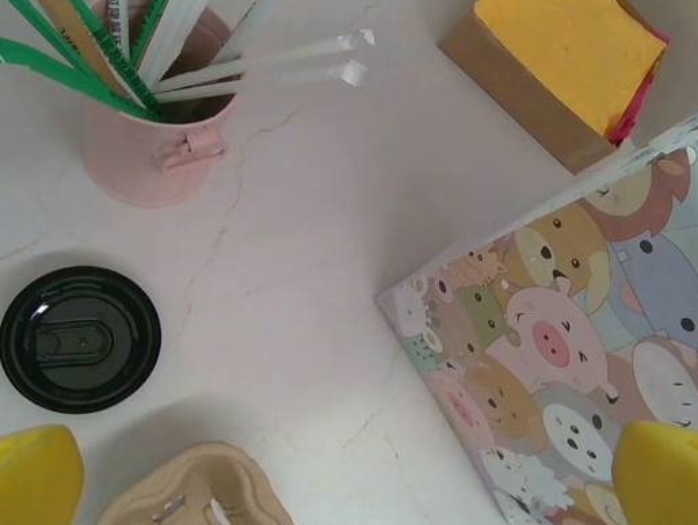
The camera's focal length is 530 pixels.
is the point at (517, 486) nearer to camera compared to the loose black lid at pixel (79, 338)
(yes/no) No
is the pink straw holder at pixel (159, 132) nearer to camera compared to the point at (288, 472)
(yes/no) Yes
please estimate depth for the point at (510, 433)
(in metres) Around 0.354 m
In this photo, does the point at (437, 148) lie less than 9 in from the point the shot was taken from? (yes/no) No
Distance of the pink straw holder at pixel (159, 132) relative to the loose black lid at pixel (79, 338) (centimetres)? Around 14.3 cm
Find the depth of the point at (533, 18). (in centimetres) Around 54.9 cm
